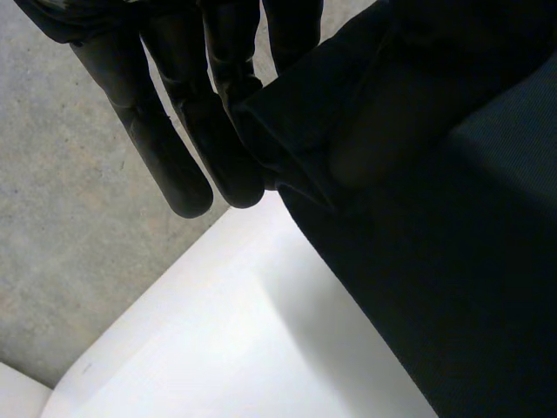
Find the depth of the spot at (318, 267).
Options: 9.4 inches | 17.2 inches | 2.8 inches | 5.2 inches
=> 9.4 inches
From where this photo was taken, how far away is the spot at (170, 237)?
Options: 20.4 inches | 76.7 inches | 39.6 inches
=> 20.4 inches
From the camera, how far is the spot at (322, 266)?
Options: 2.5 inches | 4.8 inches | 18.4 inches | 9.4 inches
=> 9.4 inches
